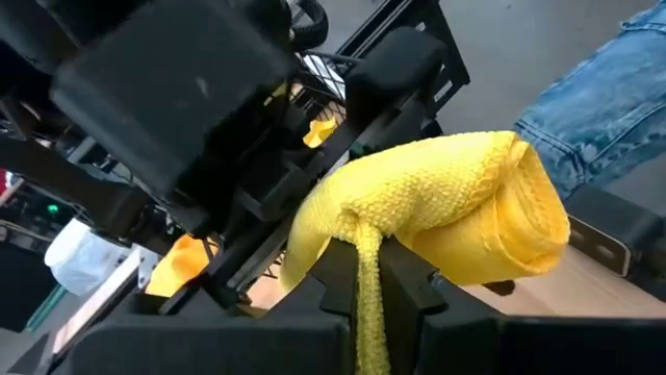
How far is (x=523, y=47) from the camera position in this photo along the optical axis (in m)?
1.512

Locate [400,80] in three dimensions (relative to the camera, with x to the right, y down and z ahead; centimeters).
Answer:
(2.6, -4.4, 13.3)

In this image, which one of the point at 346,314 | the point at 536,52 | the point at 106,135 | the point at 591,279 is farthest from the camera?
the point at 536,52

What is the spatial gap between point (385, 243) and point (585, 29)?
1.754 metres

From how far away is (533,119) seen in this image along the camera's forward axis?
0.513m

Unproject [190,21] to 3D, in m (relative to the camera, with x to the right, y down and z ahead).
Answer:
(-0.039, -0.045, 0.089)

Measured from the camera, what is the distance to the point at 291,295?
65mm

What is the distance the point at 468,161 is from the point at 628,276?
0.191 metres

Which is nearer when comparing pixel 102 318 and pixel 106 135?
pixel 106 135

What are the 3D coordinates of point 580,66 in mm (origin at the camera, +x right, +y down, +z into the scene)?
(380, -194, 517)

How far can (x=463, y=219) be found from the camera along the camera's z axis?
0.106 meters

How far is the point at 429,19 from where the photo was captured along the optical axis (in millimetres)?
556

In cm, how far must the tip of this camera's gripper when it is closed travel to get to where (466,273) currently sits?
3.6

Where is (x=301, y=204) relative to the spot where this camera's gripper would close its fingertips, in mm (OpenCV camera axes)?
(-23, -14, 20)

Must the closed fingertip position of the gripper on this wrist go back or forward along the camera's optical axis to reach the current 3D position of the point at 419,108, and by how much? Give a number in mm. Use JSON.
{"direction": "forward", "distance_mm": 36}

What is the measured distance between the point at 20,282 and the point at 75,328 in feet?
14.455

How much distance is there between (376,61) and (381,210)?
7.4 cm

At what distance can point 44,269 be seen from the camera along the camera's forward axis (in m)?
3.882

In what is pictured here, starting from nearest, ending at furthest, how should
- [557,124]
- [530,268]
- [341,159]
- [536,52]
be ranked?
[530,268]
[341,159]
[557,124]
[536,52]

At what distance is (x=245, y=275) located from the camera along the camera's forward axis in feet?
0.447

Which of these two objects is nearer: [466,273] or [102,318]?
[466,273]

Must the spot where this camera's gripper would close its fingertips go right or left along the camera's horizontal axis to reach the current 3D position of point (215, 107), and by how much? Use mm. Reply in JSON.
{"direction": "left", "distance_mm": 40}

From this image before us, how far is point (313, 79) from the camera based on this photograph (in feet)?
1.638

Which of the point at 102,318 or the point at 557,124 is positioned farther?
the point at 102,318

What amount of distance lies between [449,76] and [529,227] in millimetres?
589

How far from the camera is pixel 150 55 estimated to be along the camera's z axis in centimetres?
8.6

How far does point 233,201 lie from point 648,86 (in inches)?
21.78
